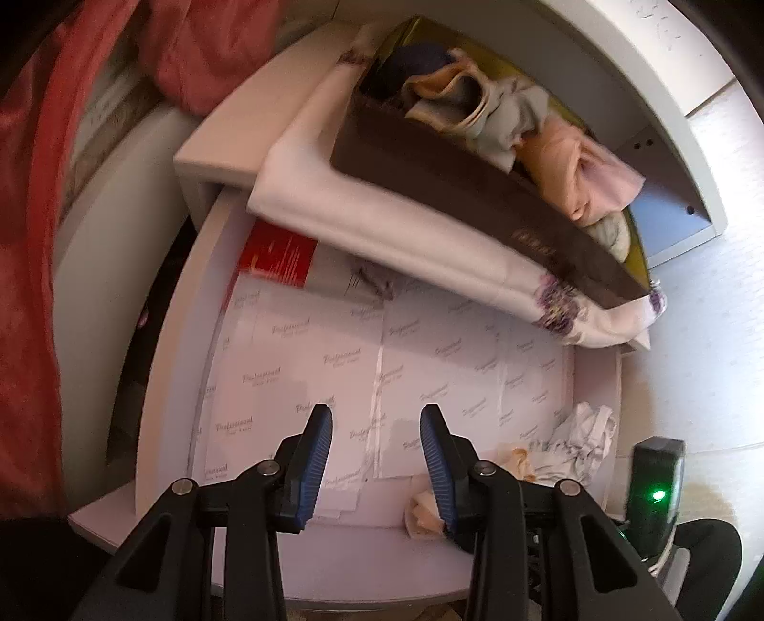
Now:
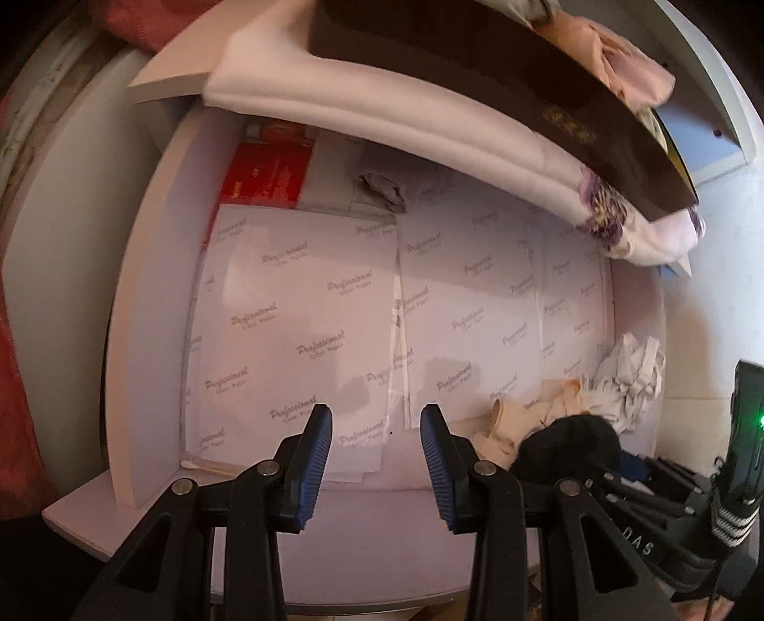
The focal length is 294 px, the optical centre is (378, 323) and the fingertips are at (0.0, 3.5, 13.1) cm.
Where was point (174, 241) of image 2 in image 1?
[202, 304]
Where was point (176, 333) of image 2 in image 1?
[194, 380]
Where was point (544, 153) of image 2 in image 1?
[508, 268]
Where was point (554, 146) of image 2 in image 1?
[519, 258]
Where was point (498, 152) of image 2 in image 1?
[468, 270]
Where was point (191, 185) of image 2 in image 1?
[220, 257]
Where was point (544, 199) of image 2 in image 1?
[504, 304]
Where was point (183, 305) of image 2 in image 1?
[202, 357]
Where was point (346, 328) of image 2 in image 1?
[336, 394]
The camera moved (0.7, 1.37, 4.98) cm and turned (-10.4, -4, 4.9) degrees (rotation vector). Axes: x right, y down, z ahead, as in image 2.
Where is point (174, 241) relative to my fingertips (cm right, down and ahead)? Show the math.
Same point in image 1: (202, 304)
Lens distortion: too large to triangulate
Estimated depth ≈ 13.0 cm
Right of the camera ≈ -11.4 cm
Down from the camera ≈ -4.6 cm
Offset = (right, down, depth) - fingertips = (-11.4, -4.6, 13.0) - (0.0, 3.5, 13.1) = (-11.4, -8.1, -0.1) cm
Would the fingertips close on that exact spot? no
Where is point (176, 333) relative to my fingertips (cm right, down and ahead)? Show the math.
Same point in image 1: (194, 380)
Lens distortion: too large to triangulate
Estimated depth ≈ 15.4 cm
Right of the camera ≈ -12.8 cm
Down from the camera ≈ 0.6 cm
Offset = (right, down, depth) - fingertips = (-12.8, 0.6, 15.4) - (0.0, 3.5, 13.1) = (-12.8, -2.9, 2.3) cm
Would the fingertips close on that exact spot? no
